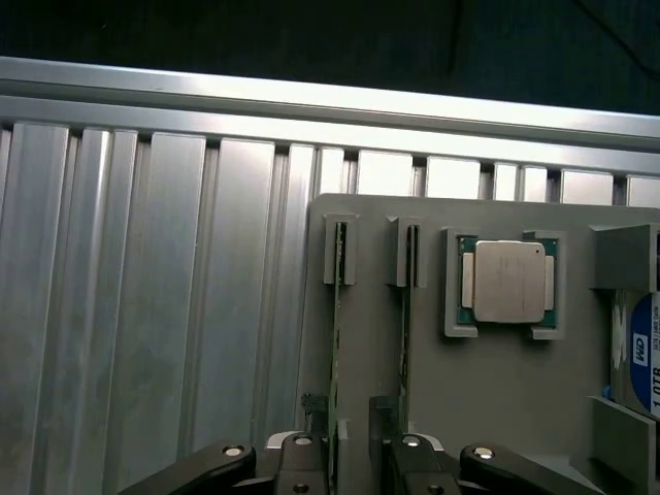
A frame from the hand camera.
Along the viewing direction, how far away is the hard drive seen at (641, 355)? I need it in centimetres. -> 19.9 centimetres
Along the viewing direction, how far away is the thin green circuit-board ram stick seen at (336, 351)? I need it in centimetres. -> 20.8 centimetres
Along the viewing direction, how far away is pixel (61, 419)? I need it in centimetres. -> 22.4 centimetres
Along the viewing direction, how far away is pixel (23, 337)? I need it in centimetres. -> 22.5 centimetres
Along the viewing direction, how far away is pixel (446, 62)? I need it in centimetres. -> 112.8 centimetres
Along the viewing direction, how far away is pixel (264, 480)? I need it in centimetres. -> 9.7 centimetres
